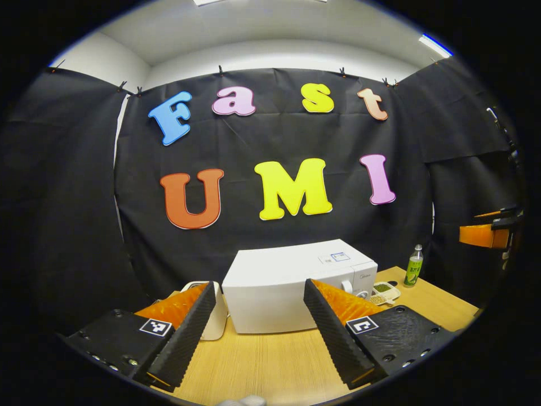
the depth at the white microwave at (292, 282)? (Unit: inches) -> The depth is 14.5 inches.
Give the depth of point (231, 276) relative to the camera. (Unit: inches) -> The depth is 15.9 inches.
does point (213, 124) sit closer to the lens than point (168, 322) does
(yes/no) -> no
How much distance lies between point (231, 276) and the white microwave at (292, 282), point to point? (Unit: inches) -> roughly 5.9 inches
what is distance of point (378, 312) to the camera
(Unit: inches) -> Depth: 2.7 inches.
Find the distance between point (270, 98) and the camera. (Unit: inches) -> Looks like 31.1 inches.
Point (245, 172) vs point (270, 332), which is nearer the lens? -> point (270, 332)
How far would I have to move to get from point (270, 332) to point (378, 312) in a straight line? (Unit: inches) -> They're about 19.3 inches apart.
